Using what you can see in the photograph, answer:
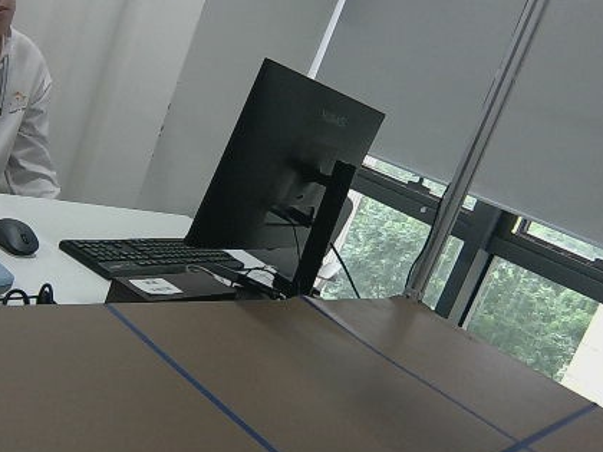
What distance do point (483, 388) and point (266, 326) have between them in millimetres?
372

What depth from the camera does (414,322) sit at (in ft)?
4.149

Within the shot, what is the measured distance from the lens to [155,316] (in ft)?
2.659

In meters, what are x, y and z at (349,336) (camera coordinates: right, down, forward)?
(0.073, 0.170, 1.033)

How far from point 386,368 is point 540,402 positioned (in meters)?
0.303

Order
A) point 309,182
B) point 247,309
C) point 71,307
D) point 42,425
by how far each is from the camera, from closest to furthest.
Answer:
point 42,425 < point 71,307 < point 247,309 < point 309,182

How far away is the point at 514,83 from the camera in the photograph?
1.361m

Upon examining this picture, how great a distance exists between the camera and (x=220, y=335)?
836 mm

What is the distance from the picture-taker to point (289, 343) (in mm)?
904

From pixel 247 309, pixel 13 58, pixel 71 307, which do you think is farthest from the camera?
pixel 13 58

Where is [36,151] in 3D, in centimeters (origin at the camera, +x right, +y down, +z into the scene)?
(-61.7, -17.4, 150.8)

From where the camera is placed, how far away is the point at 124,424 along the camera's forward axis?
22.27 inches

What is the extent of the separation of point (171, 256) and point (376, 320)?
44.3 cm

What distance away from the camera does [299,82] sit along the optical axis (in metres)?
1.069

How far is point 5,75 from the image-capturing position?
1.359 metres

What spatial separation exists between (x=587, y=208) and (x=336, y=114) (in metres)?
1.361

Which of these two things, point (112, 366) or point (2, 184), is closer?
point (112, 366)

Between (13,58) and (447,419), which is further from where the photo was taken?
(13,58)

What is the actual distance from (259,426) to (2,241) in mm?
666

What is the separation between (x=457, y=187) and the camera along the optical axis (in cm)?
136.7

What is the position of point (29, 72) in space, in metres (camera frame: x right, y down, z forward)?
(-0.597, -0.338, 1.420)

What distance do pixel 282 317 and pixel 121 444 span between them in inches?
18.74
